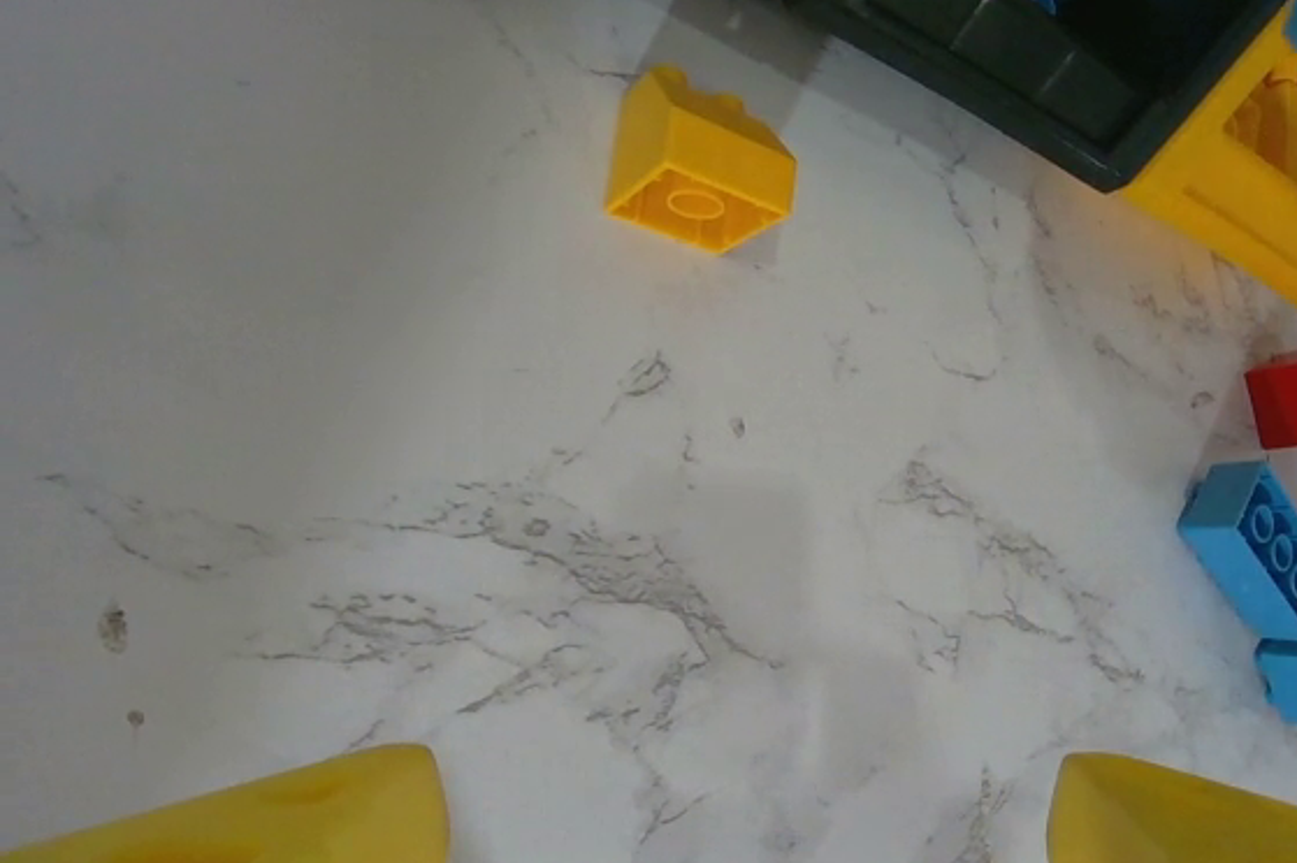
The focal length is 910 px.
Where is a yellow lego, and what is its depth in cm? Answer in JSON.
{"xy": [704, 175], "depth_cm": 18.6}
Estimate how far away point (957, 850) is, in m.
0.259
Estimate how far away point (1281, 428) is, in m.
0.344
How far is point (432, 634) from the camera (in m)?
0.185
